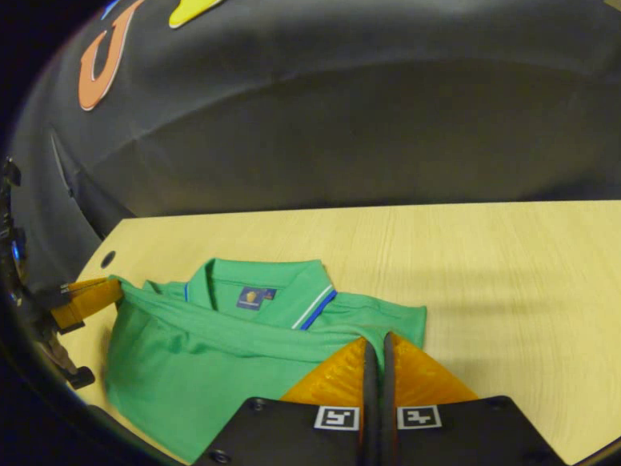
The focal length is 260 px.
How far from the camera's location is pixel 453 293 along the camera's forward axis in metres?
0.18

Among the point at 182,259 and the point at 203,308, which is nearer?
the point at 203,308

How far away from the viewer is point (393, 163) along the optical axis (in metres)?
0.26

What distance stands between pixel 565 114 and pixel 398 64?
183 millimetres

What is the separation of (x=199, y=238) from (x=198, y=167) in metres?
0.12

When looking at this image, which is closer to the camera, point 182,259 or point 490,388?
point 490,388

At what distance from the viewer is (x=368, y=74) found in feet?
0.63

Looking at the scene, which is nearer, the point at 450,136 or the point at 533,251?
the point at 533,251

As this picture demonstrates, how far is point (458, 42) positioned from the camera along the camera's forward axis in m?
0.13

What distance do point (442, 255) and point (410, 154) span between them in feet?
0.41

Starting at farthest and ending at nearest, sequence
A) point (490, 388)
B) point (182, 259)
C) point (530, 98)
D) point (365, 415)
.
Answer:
point (182, 259), point (530, 98), point (490, 388), point (365, 415)

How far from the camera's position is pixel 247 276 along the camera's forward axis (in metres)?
0.27

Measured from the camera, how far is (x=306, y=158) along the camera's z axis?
0.29 metres

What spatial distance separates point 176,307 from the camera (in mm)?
247

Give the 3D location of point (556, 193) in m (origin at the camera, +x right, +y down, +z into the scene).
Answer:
(0.291, -0.055, 0.197)

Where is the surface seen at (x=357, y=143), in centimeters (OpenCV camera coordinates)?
(4.6, -10.8, 25.4)

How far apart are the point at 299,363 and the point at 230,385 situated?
7.2 centimetres

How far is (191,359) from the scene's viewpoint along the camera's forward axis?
204 mm

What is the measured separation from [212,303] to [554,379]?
0.31 meters

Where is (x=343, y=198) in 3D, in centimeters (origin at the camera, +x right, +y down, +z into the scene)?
(4.1, -5.0, 32.0)

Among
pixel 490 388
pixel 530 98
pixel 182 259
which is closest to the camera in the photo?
pixel 490 388

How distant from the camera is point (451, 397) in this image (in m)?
0.07

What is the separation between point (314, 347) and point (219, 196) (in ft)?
1.01
